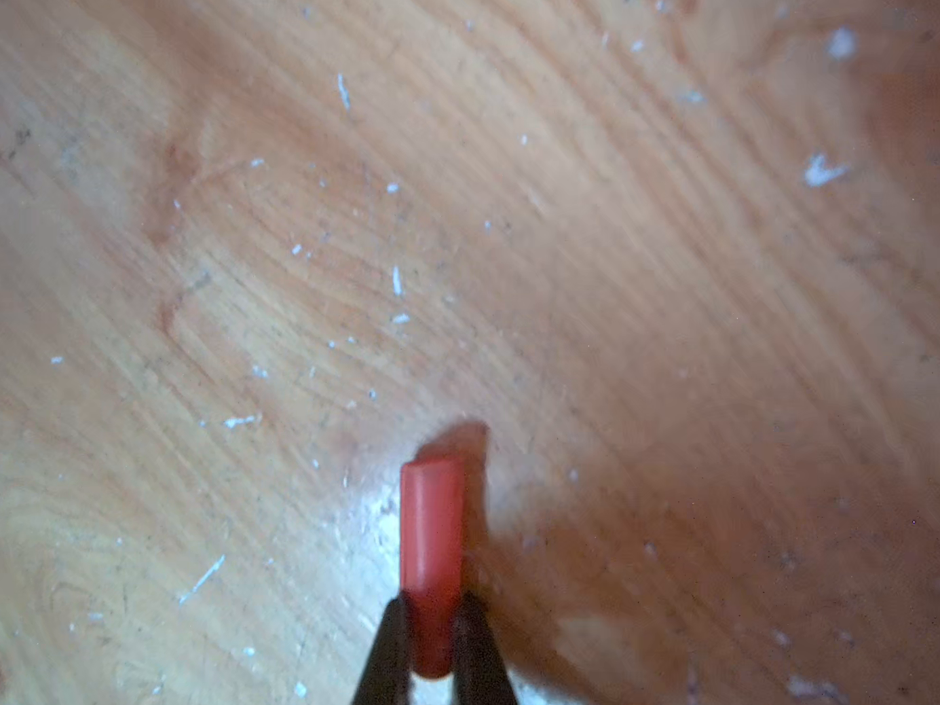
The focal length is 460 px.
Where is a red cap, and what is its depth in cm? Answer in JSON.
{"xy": [431, 506], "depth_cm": 8.9}
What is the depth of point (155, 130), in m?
0.116
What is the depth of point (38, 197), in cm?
13.2
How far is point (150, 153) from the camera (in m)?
0.117
